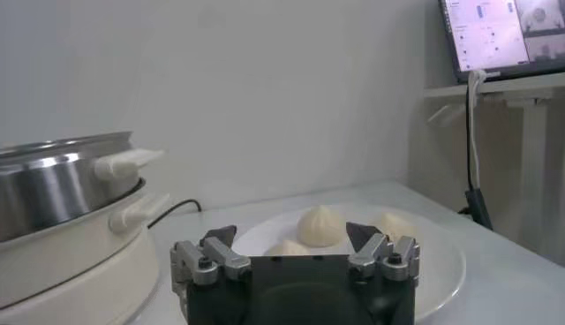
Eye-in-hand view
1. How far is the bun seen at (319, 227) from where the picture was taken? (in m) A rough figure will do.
About 0.47 m.
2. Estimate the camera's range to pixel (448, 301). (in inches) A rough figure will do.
It's about 11 in away.
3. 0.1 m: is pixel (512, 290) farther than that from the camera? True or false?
True.
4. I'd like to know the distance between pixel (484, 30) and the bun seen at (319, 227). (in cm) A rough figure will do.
About 58 cm.
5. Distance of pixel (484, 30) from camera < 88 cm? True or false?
True.
